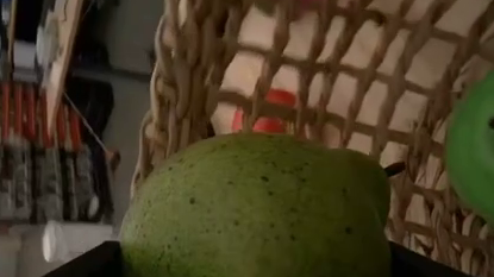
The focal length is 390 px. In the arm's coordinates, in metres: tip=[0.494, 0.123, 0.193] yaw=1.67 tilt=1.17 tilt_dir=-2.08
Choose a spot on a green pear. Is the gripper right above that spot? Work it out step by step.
Green pear: at (252, 257)
Where the gripper would land: (255, 262)
Offset right in the image: about 0.027 m
Offset up in the image: about -0.001 m
Image right, in the arm's axes = (cos(yaw), sin(yaw)) = (cos(1.67), sin(1.67)) = (-0.099, 0.995)
Image up, in the arm's axes = (-sin(yaw), cos(yaw)) = (-0.995, -0.099)
Move = offset right * image right + offset up * image up = 0.027 * (-0.099, 0.995) + (-0.001) * (-0.995, -0.099) = (-0.002, 0.027) m
Goal = tip + move = (0.494, 0.123) + (-0.002, 0.027) = (0.492, 0.150) m
Length of the move = sqrt((-0.002)^2 + 0.027^2) = 0.027 m
Lined up (within 0.02 m)? 0.027 >= 0.02, so no
